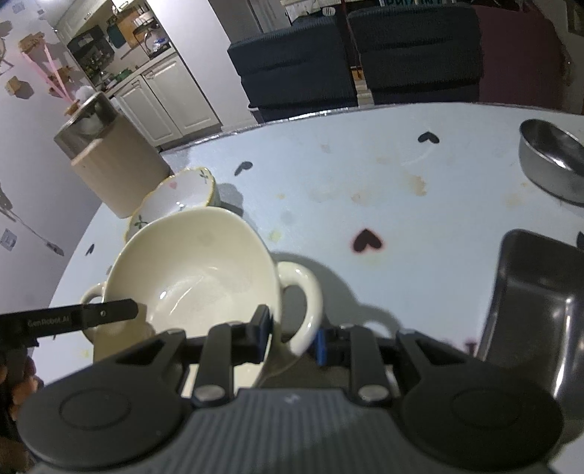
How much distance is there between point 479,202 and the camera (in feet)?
0.746

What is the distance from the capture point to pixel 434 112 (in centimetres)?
33.1

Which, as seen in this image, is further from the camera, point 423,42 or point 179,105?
point 179,105

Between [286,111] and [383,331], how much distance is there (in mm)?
828

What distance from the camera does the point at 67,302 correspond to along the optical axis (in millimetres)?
381

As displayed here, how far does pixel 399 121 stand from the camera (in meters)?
0.342

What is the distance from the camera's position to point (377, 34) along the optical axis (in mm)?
570

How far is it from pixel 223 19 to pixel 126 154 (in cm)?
171.0

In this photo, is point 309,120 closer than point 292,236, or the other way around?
point 292,236

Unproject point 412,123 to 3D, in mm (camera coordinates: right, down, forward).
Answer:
(163, -156, 329)

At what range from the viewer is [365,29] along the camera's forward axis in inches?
22.17

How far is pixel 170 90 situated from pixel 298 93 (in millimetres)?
1743

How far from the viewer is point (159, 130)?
2302 millimetres

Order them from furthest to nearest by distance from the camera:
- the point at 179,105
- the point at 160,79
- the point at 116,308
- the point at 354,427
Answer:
the point at 179,105 → the point at 160,79 → the point at 116,308 → the point at 354,427

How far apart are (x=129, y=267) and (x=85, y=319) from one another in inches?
2.41

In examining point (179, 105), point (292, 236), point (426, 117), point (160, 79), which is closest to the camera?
point (292, 236)

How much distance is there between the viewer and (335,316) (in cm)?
21.9

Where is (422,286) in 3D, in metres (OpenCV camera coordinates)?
(0.106, 0.040, 0.206)

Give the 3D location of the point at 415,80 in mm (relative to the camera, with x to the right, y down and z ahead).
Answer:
(359, -461, 656)

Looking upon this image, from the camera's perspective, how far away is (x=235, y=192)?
1.201 feet

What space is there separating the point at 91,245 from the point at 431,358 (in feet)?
1.963

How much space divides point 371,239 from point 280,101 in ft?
2.418

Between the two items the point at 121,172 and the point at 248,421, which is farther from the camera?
the point at 121,172
